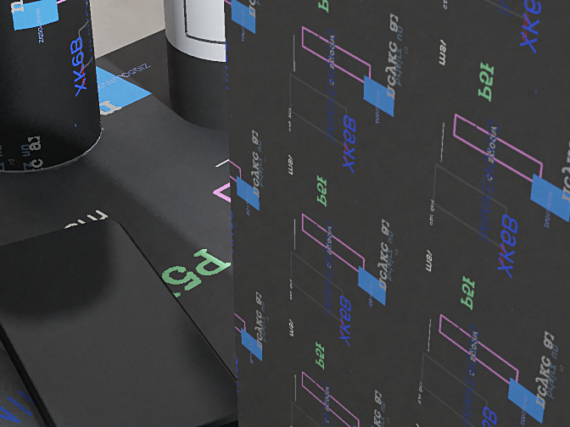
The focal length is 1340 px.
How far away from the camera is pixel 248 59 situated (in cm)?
34.7

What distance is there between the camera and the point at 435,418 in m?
0.33

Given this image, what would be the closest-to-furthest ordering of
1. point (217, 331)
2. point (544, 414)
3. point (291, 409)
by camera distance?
1. point (544, 414)
2. point (291, 409)
3. point (217, 331)

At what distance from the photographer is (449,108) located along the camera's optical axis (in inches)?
11.27

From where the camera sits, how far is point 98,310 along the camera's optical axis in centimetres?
55.2

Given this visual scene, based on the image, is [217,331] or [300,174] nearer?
[300,174]

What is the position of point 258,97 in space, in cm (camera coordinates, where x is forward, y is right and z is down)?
(34.9, -0.7, -3.0)

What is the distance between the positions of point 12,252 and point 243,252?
0.23m

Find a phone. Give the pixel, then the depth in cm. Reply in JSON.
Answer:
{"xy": [101, 333], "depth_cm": 53.9}

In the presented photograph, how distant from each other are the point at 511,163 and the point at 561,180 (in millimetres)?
14

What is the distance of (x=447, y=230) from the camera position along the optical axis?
0.989ft

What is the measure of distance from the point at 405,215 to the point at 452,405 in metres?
0.05

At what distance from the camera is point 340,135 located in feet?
1.06

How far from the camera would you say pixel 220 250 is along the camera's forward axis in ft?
1.98

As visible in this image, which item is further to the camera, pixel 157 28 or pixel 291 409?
pixel 157 28

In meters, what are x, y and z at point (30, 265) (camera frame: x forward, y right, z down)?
(0.579, -0.110, 0.023)

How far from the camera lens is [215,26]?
0.66 m

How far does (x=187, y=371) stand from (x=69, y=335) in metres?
0.05
